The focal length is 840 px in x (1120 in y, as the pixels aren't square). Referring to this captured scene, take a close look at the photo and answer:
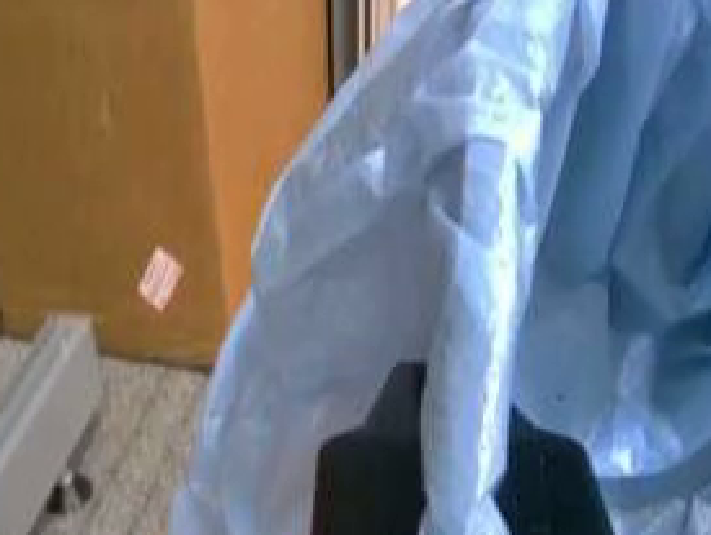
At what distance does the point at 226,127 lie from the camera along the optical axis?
754 millimetres

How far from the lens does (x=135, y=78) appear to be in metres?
0.720

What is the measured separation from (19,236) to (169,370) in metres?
0.169

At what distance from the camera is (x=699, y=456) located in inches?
9.06

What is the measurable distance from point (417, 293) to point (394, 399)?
0.013m

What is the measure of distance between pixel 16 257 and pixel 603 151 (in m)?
0.751

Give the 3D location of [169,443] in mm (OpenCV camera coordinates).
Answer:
(-171, 122, 766)

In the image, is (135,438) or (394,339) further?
(135,438)

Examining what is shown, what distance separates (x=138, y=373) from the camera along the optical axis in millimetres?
830

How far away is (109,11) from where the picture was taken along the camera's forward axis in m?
0.702

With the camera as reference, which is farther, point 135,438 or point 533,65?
point 135,438

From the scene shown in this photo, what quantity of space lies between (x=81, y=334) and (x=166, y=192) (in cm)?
12.1

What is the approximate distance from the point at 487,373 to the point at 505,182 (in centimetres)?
2.0

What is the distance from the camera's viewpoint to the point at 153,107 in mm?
727

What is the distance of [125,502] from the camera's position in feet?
2.343

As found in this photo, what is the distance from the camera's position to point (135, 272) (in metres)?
0.800

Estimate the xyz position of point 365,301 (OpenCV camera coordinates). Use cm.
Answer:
(0.2, 0.4, 13.5)

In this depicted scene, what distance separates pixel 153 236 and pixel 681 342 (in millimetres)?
620

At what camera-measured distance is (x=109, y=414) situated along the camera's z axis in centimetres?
79.0

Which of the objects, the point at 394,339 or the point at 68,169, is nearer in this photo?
the point at 394,339

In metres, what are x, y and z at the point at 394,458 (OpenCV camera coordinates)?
(0.005, 0.020, 0.113)
